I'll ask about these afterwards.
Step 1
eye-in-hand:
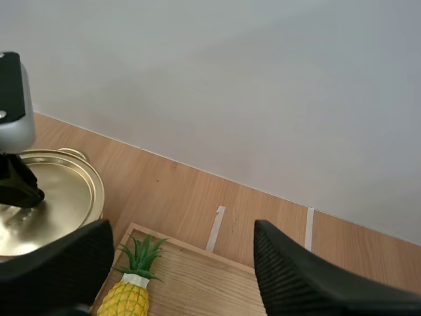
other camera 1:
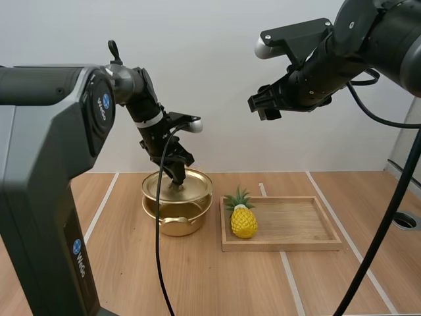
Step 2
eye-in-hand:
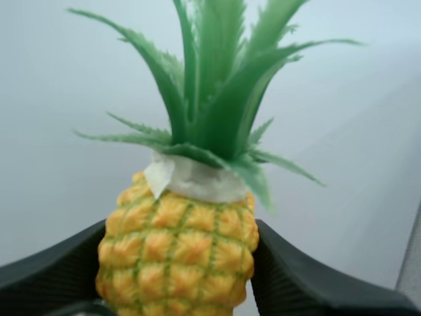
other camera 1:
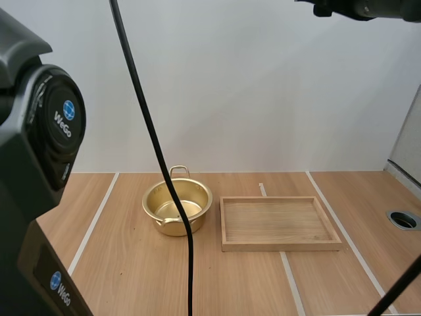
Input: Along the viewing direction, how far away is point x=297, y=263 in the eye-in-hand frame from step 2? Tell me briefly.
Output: I'd estimate 7.8cm.
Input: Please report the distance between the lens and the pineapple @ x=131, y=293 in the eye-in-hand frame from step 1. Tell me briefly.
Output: Estimated at 31.0cm.
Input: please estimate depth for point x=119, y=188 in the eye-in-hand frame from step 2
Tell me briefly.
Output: About 35.8cm from the camera.
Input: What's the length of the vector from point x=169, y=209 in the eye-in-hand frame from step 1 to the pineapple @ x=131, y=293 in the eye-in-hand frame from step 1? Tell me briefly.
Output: My estimate is 15.8cm.
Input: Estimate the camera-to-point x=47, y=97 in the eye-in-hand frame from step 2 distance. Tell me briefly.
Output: Its depth is about 31.8cm.
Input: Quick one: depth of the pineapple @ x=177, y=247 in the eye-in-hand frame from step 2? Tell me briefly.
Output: That's 8.3cm.
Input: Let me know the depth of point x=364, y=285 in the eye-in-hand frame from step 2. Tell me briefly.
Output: Depth: 6.2cm.
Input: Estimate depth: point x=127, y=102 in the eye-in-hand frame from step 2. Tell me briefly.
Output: 32.7cm, roughly.
